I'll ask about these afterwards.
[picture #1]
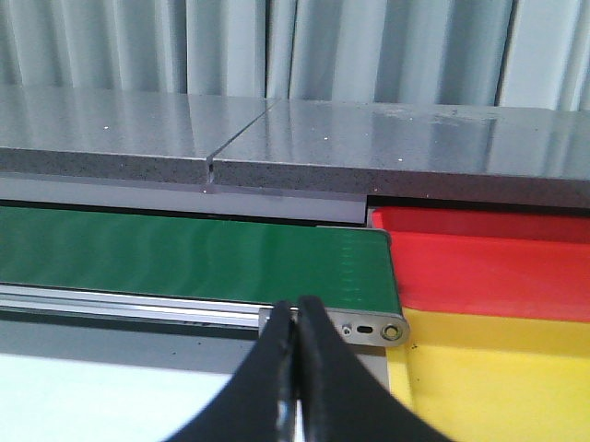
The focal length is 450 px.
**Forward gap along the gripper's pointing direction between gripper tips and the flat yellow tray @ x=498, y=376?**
20.6 cm

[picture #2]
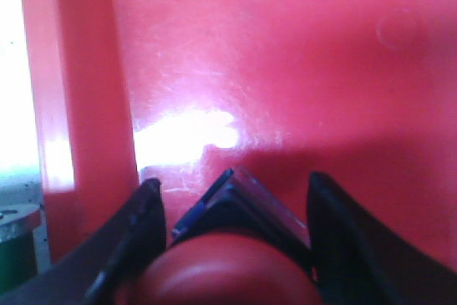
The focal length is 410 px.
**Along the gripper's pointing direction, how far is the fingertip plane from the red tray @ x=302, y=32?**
6.8 cm

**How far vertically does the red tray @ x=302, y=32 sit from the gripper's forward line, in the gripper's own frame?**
3.6 cm up

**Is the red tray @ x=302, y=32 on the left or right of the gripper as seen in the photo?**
Right

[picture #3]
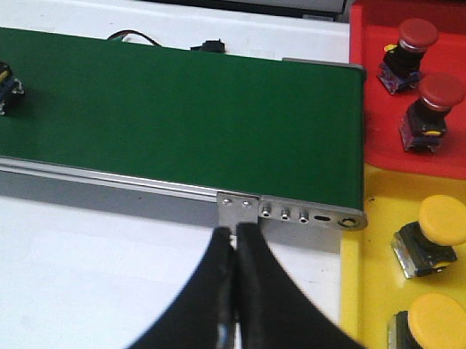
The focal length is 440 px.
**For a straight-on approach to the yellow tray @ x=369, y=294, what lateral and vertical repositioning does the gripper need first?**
10.5 cm to the right, 16.6 cm down

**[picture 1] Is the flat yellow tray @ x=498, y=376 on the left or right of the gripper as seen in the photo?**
Right

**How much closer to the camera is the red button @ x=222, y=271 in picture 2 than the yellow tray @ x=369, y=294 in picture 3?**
26.3 cm

